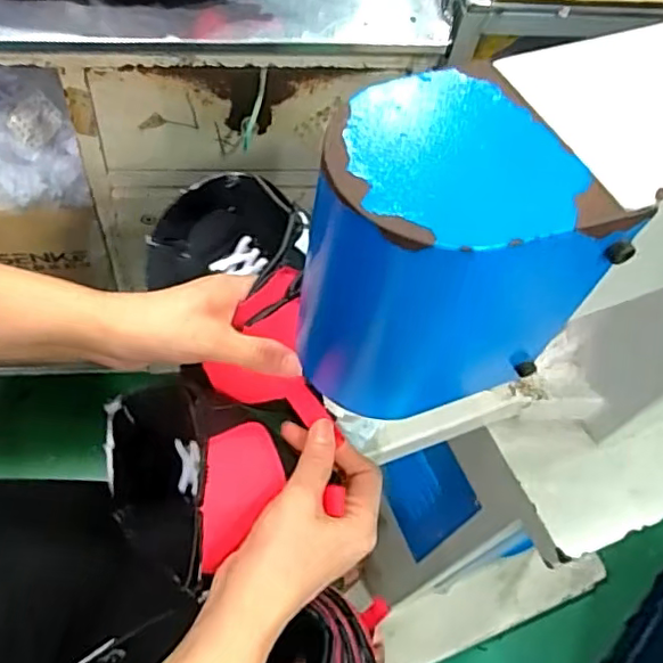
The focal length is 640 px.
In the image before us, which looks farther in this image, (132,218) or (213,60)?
(132,218)

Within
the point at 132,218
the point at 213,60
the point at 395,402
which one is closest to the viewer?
the point at 395,402

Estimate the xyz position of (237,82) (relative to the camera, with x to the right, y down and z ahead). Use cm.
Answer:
(-9.8, -25.3, 61.2)

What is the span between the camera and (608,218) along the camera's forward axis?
230 mm

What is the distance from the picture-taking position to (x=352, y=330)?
0.33 meters

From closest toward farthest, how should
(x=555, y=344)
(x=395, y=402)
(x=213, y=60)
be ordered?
(x=395, y=402), (x=555, y=344), (x=213, y=60)

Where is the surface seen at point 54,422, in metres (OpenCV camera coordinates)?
(-0.535, 0.167, 1.191)

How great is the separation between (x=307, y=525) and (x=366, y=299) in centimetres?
13.5

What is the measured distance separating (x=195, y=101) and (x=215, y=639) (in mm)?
498

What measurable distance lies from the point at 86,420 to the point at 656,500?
983mm

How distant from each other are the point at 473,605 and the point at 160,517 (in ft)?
2.42

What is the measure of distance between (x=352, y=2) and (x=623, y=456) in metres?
0.48

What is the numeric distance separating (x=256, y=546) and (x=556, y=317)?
0.20 metres

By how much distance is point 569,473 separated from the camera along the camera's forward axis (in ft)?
1.75

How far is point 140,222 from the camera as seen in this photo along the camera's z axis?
0.77 m

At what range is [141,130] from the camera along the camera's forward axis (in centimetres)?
65.5

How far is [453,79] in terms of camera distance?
256 mm

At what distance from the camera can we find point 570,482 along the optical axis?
52.7 cm

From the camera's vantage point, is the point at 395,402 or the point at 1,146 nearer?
the point at 395,402

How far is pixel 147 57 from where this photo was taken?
57.1cm

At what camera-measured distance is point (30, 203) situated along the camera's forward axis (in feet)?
3.12

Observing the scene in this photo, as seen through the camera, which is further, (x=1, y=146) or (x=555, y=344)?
(x=1, y=146)

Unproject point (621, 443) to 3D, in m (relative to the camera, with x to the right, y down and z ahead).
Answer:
(0.227, 0.085, 0.553)
